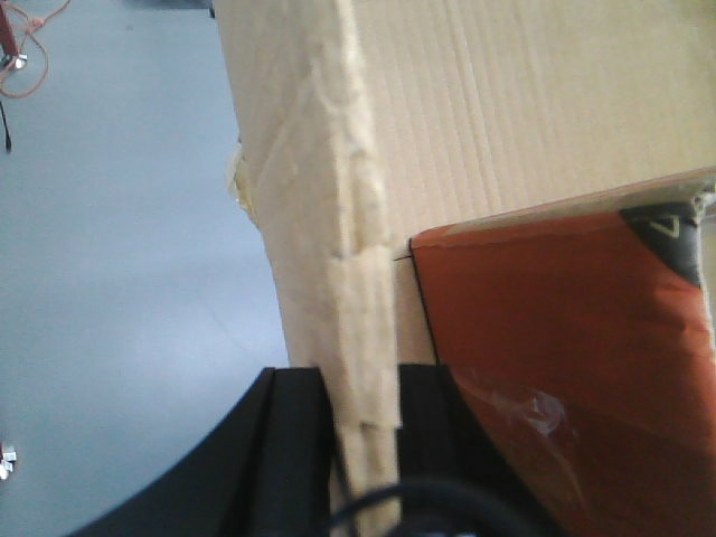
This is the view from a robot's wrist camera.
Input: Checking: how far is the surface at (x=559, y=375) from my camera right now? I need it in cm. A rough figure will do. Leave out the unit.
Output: 17
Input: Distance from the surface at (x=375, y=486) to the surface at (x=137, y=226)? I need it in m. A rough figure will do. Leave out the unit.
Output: 1.07
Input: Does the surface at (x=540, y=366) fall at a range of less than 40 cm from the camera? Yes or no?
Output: Yes.
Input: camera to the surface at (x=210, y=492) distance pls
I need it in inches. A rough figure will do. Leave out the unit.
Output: 3
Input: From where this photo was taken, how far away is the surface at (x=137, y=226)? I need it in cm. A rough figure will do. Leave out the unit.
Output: 107
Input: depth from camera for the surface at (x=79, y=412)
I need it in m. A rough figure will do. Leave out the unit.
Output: 1.02
